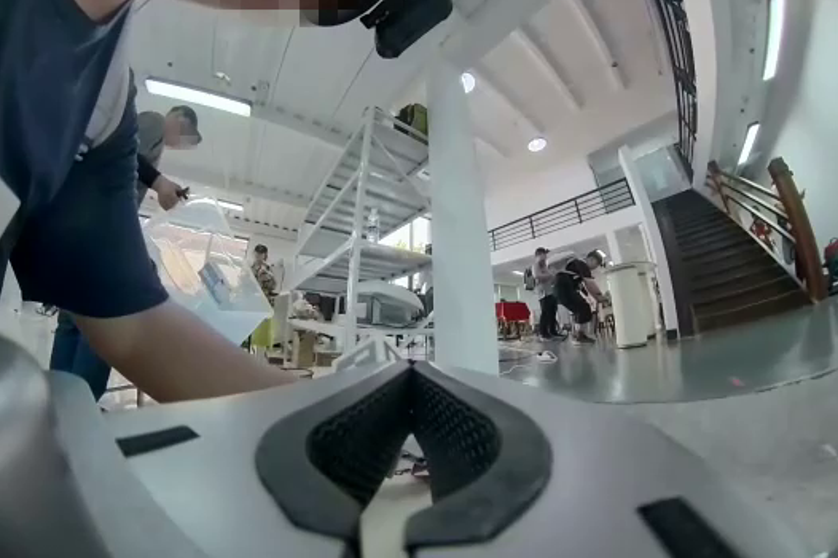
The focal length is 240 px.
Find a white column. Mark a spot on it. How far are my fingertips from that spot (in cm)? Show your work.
Where the fingertips would meet: at (403, 359), depth ≈ 10.7 cm
White column: at (461, 243), depth ≈ 122.1 cm
Ahead = object depth - fingertip depth = 122.1 - 10.7 = 111.4 cm
Right of the fingertips ≈ 22.6 cm
Down from the fingertips ≈ -6.9 cm
Distance = sqrt(ahead^2 + right^2 + down^2) = sqrt(111.4^2 + 22.6^2 + (-6.9)^2) = 113.9 cm
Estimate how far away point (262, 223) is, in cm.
535.5
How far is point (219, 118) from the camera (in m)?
2.359
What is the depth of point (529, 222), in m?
7.256
